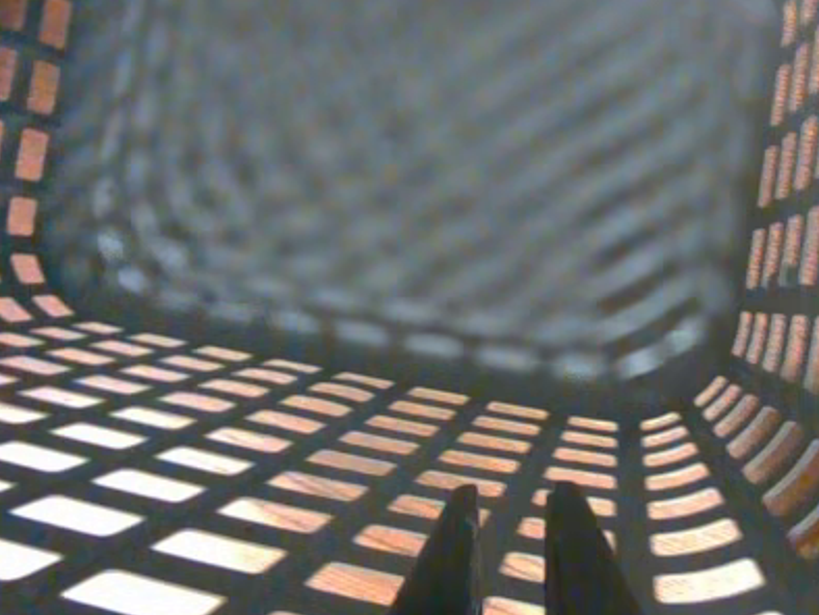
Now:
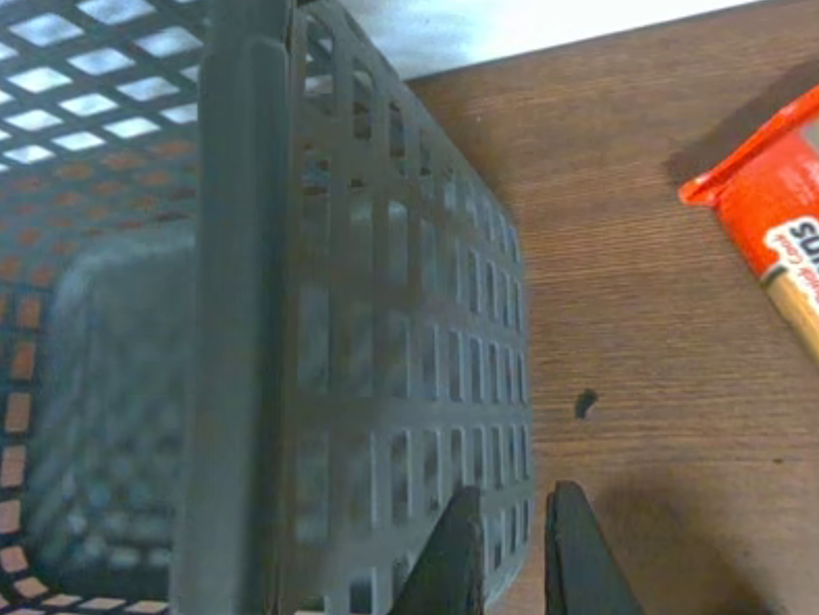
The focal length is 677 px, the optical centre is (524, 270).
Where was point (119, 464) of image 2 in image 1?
[178, 189]
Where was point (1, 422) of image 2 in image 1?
[23, 94]
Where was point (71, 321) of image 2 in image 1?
out of view
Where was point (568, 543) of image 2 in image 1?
on the gripper
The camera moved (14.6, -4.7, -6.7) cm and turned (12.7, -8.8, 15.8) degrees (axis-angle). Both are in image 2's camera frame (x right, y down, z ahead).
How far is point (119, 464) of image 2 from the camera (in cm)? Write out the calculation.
In image 1: (178, 189)
Lens distortion: small
With the camera's turn undone = (178, 189) rotated by (-12.7, 8.8, -15.8) degrees = (308, 417)
Disparity in x = 308 - 119 = 189 px
Pixels from centre = 308 - 524 = -216 px
Depth = (focal length · move right - pixels from centre · move ahead) / disparity = (677 · 14.6 - (-216) · (-6.7)) / 189 = (9884.2 - 1447.2) / 189 = 8437 / 189 = 44.6 cm
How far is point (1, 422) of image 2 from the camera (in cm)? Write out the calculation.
In image 1: (23, 94)
Lens distortion: small
With the camera's turn undone = (23, 94) rotated by (-12.7, 8.8, -15.8) degrees = (166, 369)
Disparity in x = 166 - 1 = 165 px
Pixels from centre = 166 - 524 = -358 px
Depth = (focal length · move right - pixels from centre · move ahead) / disparity = (677 · 14.6 - (-358) · (-6.7)) / 165 = (9884.2 - 2398.6) / 165 = 7485.6 / 165 = 45.4 cm
